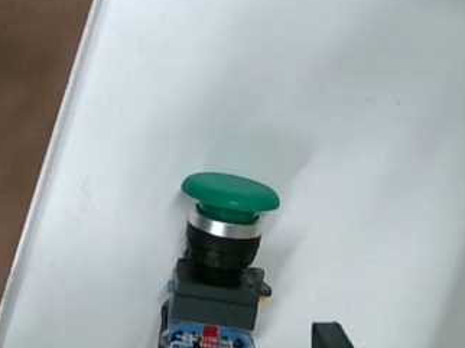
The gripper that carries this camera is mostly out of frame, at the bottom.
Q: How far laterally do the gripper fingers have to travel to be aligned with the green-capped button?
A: Right: 3.0cm
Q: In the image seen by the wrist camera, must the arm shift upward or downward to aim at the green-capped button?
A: Up
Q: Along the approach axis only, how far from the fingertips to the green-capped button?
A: 4.8cm
